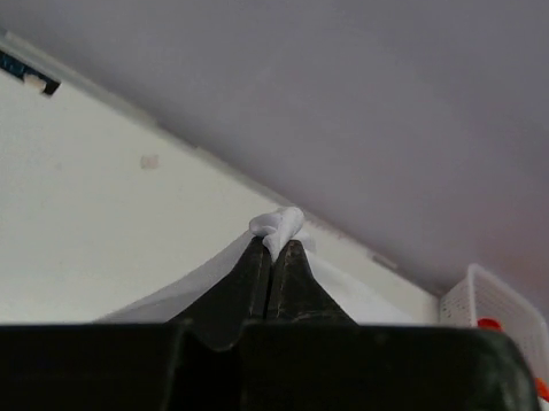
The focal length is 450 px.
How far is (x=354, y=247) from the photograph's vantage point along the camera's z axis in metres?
0.836

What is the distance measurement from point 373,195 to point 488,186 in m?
0.183

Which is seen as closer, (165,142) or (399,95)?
(399,95)

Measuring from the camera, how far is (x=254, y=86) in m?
0.636

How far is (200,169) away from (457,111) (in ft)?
1.271

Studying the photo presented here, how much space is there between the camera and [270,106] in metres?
0.658

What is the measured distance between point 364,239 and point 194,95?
1.366ft

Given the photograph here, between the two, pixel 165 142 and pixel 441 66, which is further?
pixel 165 142

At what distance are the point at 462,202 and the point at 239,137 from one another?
0.384 metres

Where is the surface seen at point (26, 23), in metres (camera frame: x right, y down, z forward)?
(-0.338, -0.249, 0.621)

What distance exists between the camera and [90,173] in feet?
1.957

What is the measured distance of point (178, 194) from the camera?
662 mm

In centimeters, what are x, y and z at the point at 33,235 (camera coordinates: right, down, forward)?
(-27.3, 3.4, 52.2)

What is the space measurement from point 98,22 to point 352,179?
1.436 feet

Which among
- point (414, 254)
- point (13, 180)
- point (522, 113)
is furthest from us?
point (414, 254)

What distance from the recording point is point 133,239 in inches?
23.23

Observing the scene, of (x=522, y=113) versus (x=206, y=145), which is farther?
(x=206, y=145)

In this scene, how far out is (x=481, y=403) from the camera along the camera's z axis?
0.101 feet

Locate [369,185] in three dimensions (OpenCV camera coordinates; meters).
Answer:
(0.158, -0.034, 0.746)

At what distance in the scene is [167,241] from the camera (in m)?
0.617

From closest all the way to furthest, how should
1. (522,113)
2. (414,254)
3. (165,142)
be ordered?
1. (522,113)
2. (165,142)
3. (414,254)

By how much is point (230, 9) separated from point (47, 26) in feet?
0.864

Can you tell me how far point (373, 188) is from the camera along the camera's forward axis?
0.749m
